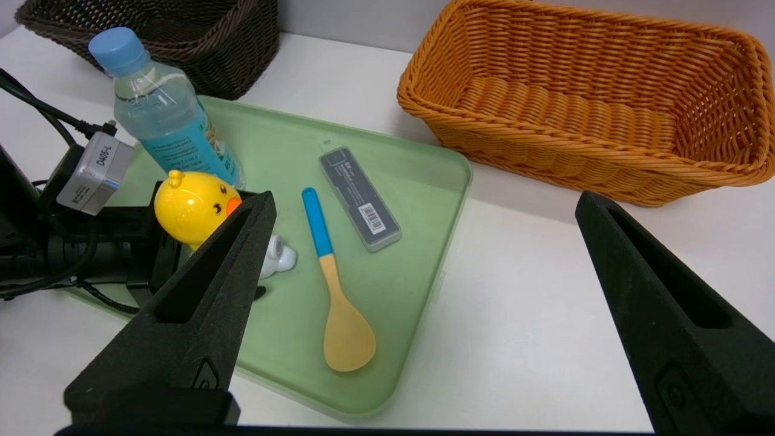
Prompt: Please state whether the bottle at (160,114) is down or up from the dark basket at (211,37) in the image frame.
Response: down

Prompt: The orange-tan basket at (609,103) is the target. Which way does the green tray at (418,173) have to move in the image to reach it, right or left?
Response: right

Prompt: left or right: which way does the green tray at (418,173) go to reach the light-blue cap at (117,49)?
Response: left

